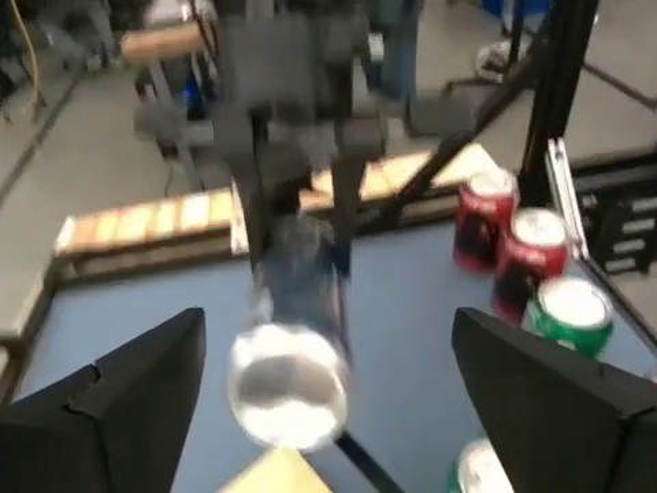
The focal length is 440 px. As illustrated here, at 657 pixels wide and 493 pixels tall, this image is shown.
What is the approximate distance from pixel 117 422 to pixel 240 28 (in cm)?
20.7

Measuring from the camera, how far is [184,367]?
87 millimetres

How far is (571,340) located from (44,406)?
39.1cm

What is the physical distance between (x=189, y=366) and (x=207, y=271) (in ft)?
1.898

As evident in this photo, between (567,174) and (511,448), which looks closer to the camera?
(511,448)

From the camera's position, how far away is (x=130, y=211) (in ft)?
2.606

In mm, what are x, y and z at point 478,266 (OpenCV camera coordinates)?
(187, 25, 577)

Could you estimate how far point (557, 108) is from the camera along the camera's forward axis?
1.848 ft

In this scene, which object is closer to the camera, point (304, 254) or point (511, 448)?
point (511, 448)

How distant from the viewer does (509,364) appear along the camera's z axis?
0.284 ft

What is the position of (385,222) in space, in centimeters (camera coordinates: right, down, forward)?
(8.2, -3.5, 66.4)

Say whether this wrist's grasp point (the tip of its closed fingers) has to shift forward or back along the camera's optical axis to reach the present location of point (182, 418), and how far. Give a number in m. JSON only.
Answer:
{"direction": "back", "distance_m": 0.022}

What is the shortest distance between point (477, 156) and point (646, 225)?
0.269 meters

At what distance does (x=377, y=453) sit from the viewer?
440mm

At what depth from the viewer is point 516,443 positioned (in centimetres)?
8.5

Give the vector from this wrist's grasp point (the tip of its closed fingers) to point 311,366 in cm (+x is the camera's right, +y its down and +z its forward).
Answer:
(-0.7, 2.7, 6.5)

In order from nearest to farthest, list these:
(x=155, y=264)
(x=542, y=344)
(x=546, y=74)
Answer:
(x=542, y=344) < (x=546, y=74) < (x=155, y=264)

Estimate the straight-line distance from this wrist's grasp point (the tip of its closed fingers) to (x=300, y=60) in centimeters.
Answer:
15.8

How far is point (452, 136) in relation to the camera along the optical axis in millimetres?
267

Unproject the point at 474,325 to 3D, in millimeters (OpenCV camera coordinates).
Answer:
(32, 17, 100)

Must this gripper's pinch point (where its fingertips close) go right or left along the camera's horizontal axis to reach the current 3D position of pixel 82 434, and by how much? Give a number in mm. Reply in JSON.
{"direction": "left", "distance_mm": 31}

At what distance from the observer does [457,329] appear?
10.9 centimetres

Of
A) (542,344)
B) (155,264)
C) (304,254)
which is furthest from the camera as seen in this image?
(155,264)

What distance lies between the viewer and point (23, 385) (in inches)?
20.25

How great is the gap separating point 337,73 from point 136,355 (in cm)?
18.8

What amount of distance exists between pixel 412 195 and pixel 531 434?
575mm

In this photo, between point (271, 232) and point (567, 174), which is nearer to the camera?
point (271, 232)
